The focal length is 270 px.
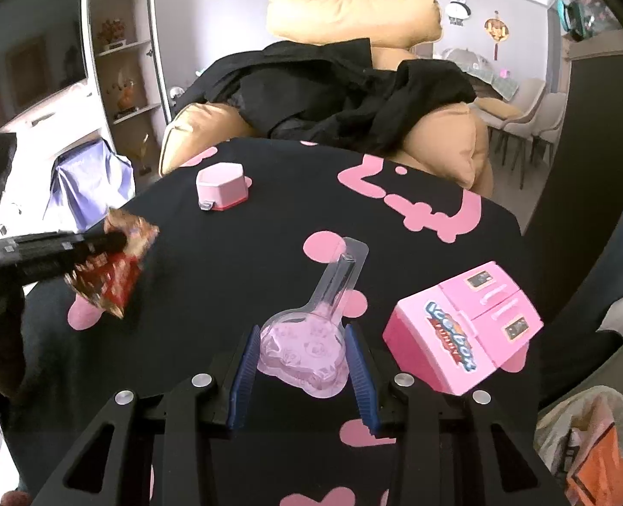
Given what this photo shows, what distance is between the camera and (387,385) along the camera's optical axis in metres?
0.08

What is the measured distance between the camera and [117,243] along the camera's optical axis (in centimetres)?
17.9

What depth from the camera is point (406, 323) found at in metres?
0.15

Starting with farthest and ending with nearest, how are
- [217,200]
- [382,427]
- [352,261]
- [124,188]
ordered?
[124,188] → [217,200] → [352,261] → [382,427]

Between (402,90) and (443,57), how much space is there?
2323 millimetres

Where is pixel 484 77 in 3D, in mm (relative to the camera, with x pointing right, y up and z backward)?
(1370, 1395, -1412)

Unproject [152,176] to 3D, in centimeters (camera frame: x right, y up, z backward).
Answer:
(-112.6, 55.8, -160.3)

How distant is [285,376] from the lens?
125mm

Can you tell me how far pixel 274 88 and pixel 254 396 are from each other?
544 millimetres

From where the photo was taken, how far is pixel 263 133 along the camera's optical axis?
544 mm

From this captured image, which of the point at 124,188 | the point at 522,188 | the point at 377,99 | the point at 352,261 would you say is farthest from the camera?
the point at 522,188

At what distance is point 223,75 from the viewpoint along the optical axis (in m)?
0.48

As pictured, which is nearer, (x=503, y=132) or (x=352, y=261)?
(x=352, y=261)

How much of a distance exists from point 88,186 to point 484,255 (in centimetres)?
178.5

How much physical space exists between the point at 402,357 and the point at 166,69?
223.5 centimetres

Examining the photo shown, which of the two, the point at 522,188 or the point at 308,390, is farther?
the point at 522,188

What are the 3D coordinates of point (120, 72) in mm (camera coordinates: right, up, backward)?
(-1200, 1182, -1070)

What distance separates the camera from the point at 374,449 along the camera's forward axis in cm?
12.8

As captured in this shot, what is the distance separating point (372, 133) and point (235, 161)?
27.9cm

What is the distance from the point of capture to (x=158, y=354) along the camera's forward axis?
16.8 cm

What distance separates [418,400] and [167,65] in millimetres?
2264

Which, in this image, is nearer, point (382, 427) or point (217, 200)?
point (382, 427)

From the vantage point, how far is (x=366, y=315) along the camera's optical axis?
0.20m
